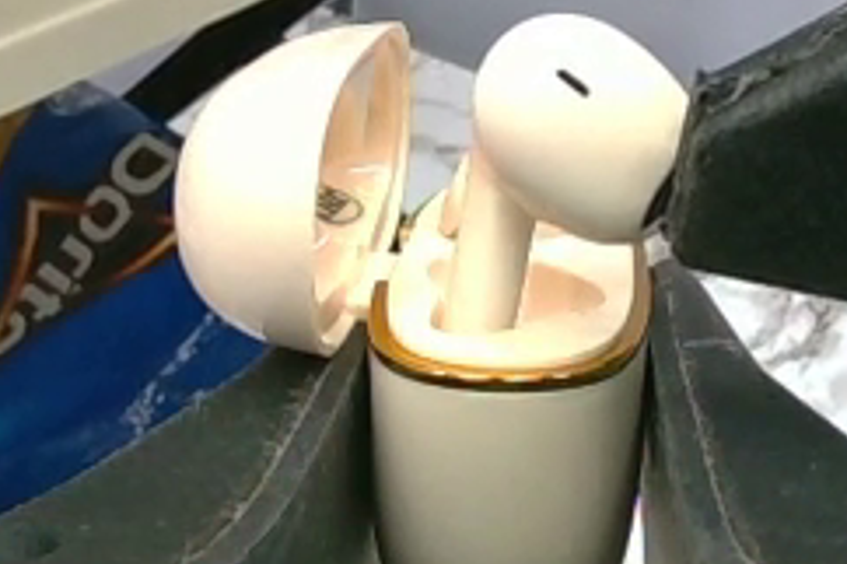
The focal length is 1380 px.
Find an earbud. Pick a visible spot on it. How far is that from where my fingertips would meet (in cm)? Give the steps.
Where the fingertips would meet: pixel (521, 295), depth ≈ 14.9 cm
Earbud: pixel (582, 113), depth ≈ 9.8 cm
Ahead = object depth − fingertip depth = 9.8 − 14.9 = -5.1 cm
Right of the fingertips ≈ 0.7 cm
Down from the fingertips ≈ -1.9 cm
Straight-line distance = √(ahead² + right² + down²) = √((-5.1)² + 0.7² + (-1.9)²) = 5.5 cm
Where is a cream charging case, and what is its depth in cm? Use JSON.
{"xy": [505, 429], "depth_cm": 10.1}
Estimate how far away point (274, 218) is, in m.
0.101
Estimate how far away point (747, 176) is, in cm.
9.5
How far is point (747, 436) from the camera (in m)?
0.095
